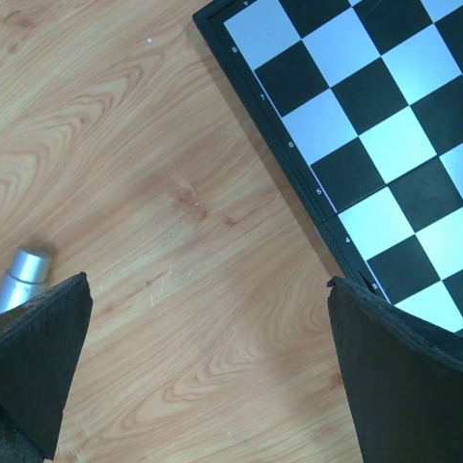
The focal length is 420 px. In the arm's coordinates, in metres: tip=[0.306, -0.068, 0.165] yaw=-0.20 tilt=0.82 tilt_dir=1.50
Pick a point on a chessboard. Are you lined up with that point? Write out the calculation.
Chessboard: at (431, 103)
Where the gripper would land if it went straight down: (239, 242)
Offset right in the image ≈ 0.119 m
Offset up in the image ≈ 0.092 m
Image right, in the arm's axes = (cos(yaw), sin(yaw)) = (cos(-0.20), sin(-0.20)) = (0.980, -0.199)
Image up, in the arm's axes = (-sin(yaw), cos(yaw)) = (0.199, 0.980)
Move = offset right * image right + offset up * image up = 0.119 * (0.980, -0.199) + 0.092 * (0.199, 0.980) = (0.135, 0.066) m
New position = tip + move = (0.306, -0.068) + (0.135, 0.066) = (0.441, -0.002) m
Distance to move = sqrt(0.135^2 + 0.066^2) = 0.150 m
Lined up (within 0.02 m)? 0.150 >= 0.02, so no
